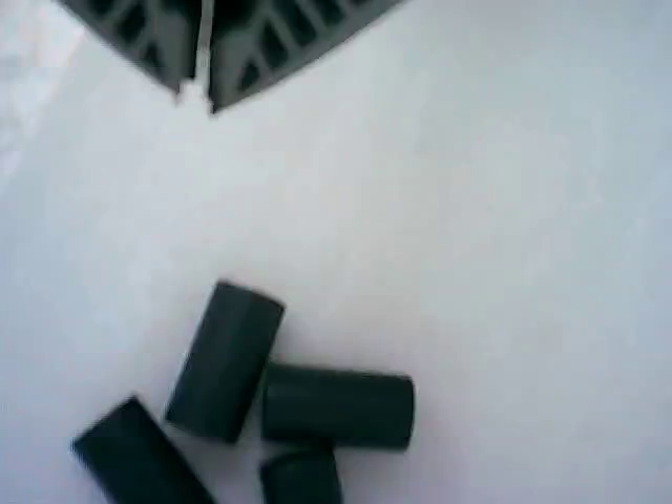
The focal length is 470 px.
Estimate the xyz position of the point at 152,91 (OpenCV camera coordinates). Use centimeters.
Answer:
(-11.1, -9.2, 27.1)

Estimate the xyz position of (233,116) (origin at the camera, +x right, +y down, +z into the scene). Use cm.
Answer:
(-6.5, -7.8, 27.2)

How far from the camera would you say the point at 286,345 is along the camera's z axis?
27.6 centimetres

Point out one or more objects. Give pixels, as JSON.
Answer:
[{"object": "sleeves", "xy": [336, 407]}]

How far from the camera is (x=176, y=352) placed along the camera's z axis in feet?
0.902

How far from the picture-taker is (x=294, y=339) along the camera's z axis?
0.276 m

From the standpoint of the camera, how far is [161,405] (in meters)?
0.275

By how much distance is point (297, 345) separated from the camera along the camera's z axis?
0.906 ft

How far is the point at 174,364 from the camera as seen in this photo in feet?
0.902

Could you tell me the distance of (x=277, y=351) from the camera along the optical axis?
0.276 meters

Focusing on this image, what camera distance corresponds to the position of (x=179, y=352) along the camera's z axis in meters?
0.275
